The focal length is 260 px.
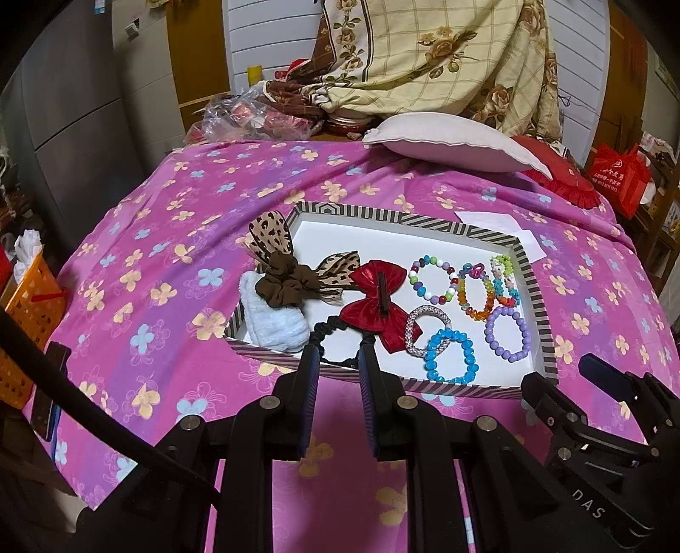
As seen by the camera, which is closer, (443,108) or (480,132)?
(480,132)

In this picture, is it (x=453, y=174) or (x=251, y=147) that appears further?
(x=251, y=147)

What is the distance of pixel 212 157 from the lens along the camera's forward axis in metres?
0.590

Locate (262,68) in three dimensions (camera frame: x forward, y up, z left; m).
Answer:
(0.806, 0.945, 0.338)

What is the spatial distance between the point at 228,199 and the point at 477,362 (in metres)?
0.485

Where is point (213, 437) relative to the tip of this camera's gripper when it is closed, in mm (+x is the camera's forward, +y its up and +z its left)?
(-65, -13, 40)

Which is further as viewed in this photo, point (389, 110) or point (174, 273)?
point (389, 110)

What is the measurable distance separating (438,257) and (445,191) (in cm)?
20.6

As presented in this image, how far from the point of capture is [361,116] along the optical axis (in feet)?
2.330

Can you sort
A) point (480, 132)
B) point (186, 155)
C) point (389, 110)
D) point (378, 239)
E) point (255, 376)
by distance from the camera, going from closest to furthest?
point (255, 376) < point (378, 239) < point (480, 132) < point (186, 155) < point (389, 110)

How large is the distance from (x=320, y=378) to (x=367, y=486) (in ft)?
0.363

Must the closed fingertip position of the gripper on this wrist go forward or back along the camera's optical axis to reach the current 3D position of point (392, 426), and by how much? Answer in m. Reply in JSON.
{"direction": "back", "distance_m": 0.057}

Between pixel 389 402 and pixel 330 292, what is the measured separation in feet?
0.687

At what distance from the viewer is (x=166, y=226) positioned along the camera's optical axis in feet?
1.330

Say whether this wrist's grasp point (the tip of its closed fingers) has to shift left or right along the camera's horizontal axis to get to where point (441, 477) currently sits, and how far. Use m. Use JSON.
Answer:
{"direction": "right", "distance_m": 0.024}

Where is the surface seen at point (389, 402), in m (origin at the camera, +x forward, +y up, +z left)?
(0.081, -0.040, -0.017)

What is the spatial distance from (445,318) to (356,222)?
185 millimetres

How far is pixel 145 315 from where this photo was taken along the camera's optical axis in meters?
0.274

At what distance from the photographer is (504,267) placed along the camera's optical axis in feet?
1.055

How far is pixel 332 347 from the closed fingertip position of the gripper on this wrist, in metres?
0.126

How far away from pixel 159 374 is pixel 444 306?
332 mm

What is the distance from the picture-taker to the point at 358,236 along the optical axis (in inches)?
14.20

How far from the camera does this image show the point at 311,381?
0.097 m

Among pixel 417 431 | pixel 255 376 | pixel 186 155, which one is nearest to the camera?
pixel 417 431

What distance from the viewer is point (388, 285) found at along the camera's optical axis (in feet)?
0.941

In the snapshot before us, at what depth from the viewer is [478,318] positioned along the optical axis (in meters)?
0.270

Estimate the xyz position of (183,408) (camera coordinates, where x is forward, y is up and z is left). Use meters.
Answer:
(0.206, -0.122, 0.157)
